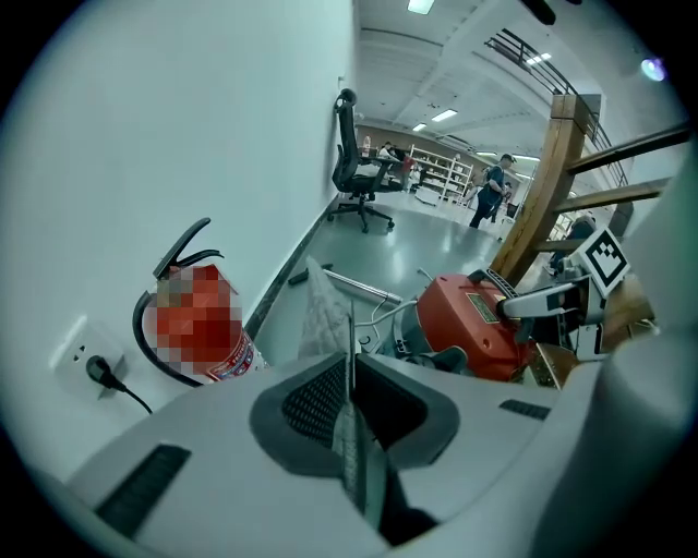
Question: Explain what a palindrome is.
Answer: A palindrome is a word or phrase that reads the same forwards and backwards, such as "level".

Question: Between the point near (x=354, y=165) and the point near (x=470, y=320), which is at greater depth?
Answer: The point near (x=354, y=165)

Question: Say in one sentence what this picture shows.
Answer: The picture shows a wide fisheye view of an indoor work area with a fire extinguisher by the wall, a red machine on the floor and people in the background.

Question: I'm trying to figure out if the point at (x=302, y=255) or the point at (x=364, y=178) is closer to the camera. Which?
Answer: The point at (x=302, y=255)

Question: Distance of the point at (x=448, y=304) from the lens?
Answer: 0.20 m

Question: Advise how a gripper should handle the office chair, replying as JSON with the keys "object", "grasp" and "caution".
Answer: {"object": "office chair", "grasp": "hold the backrest or an armrest firmly and push it slowly", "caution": "it can roll and swivel, so keep the motion gentle"}

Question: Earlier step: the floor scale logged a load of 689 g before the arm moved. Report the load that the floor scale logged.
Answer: 689 g

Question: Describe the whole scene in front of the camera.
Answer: A fisheye view shows an indoor workspace with a pale wall on the left, where a red fire extinguisher stands near a power socket with a black plug. A red machine sits on the floor near a wooden frame, beside a black-and-white square marker. Farther back there are a black office chair, white shelving and a few people under ceiling lights.

